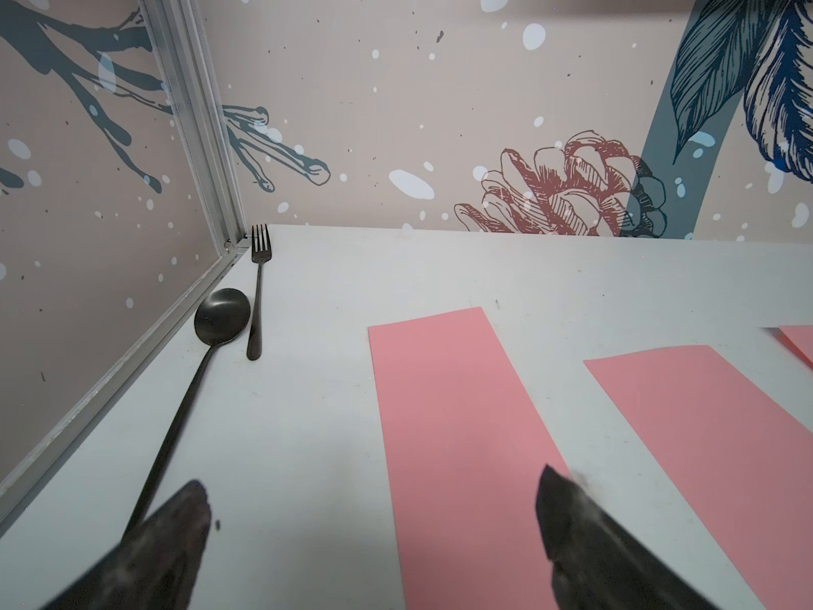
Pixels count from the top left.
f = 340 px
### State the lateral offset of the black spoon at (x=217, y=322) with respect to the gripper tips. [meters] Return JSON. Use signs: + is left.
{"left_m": 0.139}

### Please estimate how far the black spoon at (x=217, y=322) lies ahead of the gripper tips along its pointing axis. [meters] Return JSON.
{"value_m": 0.202}

